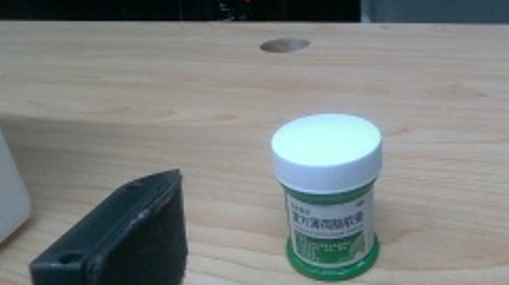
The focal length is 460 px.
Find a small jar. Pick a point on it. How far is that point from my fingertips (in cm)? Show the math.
Where the fingertips would meet: pixel (352, 203), depth ≈ 11.2 cm
Small jar: pixel (328, 144), depth ≈ 16.5 cm
Forward = object depth - fingertip depth = 16.5 - 11.2 = 5.3 cm
Right of the fingertips ≈ -0.4 cm
Down from the fingertips ≈ -1.8 cm
Distance = √(forward² + right² + down²) = √(5.3² + (-0.4)² + (-1.8)²) = 5.6 cm
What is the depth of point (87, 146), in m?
0.298
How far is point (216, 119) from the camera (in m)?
0.320
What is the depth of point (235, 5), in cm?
208.3
